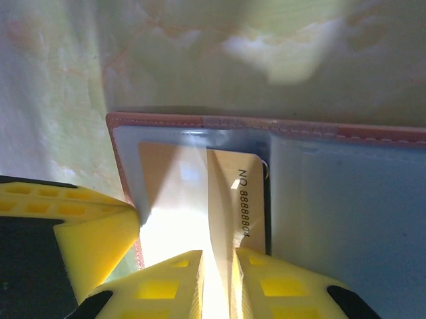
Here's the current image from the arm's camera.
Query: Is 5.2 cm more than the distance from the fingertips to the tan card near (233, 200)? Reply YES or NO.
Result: YES
